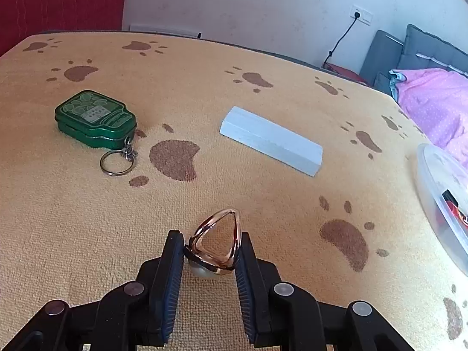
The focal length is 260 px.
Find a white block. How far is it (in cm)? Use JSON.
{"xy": [242, 126], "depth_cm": 21.6}
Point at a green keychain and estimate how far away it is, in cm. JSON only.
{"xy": [91, 117], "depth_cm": 17.9}
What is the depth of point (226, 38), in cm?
137.9
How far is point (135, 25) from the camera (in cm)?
129.5
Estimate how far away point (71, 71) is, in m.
0.262
